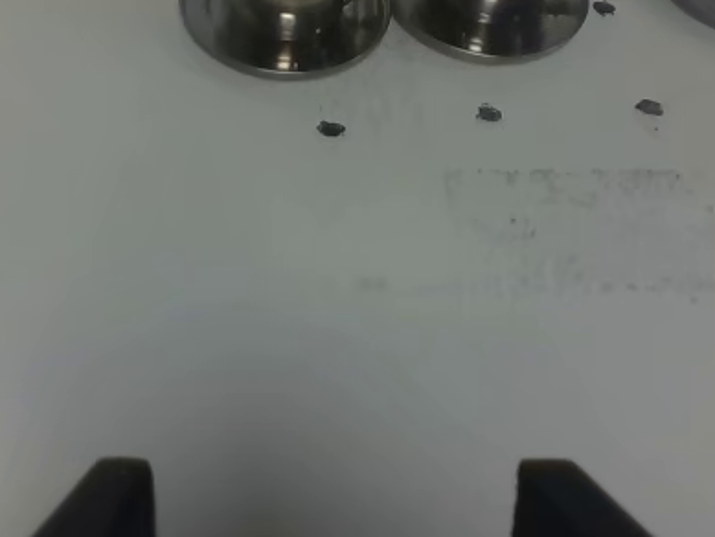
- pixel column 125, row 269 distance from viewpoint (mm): 378
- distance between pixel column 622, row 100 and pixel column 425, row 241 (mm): 113
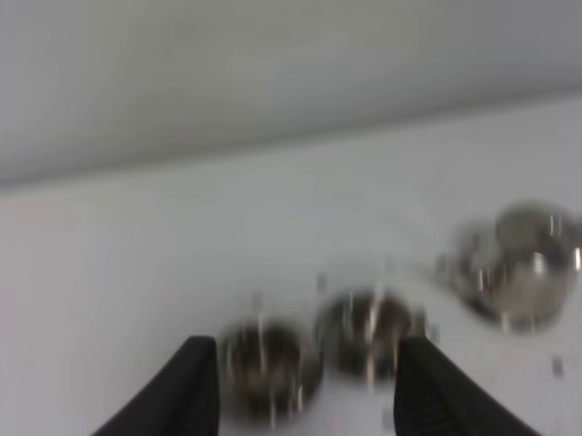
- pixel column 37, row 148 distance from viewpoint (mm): 590
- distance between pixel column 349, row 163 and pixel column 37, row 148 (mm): 331
